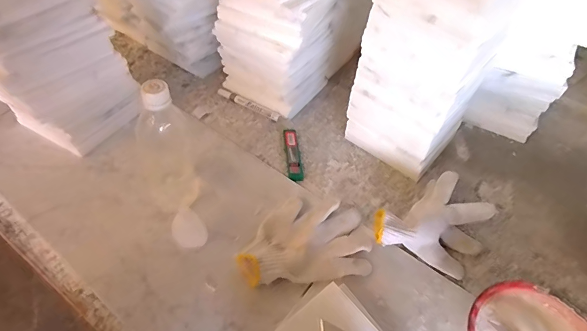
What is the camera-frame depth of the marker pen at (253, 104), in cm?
73.3
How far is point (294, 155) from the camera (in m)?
0.651
